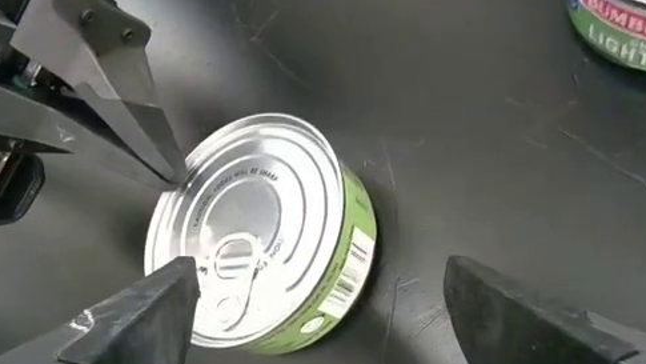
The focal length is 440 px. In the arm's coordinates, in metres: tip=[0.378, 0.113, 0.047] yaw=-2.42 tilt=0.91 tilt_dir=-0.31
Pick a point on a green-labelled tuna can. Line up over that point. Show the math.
Green-labelled tuna can: pixel (267, 214)
Where the gripper would land: (403, 304)
Offset right in the image ≈ -0.032 m
Offset up in the image ≈ 0.028 m
Image right, in the arm's axes = (cos(yaw), sin(yaw)) = (cos(-2.42), sin(-2.42)) = (-0.751, -0.661)
Image up, in the arm's axes = (-sin(yaw), cos(yaw)) = (0.661, -0.751)
Move = offset right * image right + offset up * image up = -0.032 * (-0.751, -0.661) + 0.028 * (0.661, -0.751) = (0.043, 0.000) m
New position = tip + move = (0.378, 0.113) + (0.043, 0.000) = (0.421, 0.113) m
Distance to move = sqrt(0.043^2 + 0.000^2) = 0.043 m
Lined up already (within 0.02 m)? 0.043 >= 0.02, so no
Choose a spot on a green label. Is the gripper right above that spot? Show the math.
Green label: pixel (313, 320)
Where the gripper would land: (403, 304)
Offset right in the image ≈ -0.022 m
Offset up in the image ≈ -0.006 m
Image right, in the arm's axes = (cos(yaw), sin(yaw)) = (cos(-2.42), sin(-2.42)) = (-0.751, -0.661)
Image up, in the arm's axes = (-sin(yaw), cos(yaw)) = (0.661, -0.751)
Move = offset right * image right + offset up * image up = -0.022 * (-0.751, -0.661) + (-0.006) * (0.661, -0.751) = (0.013, 0.019) m
New position = tip + move = (0.378, 0.113) + (0.013, 0.019) = (0.391, 0.132) m
Distance to move = sqrt(0.013^2 + 0.019^2) = 0.023 m
Lined up (within 0.02 m)? 0.023 >= 0.02, so no
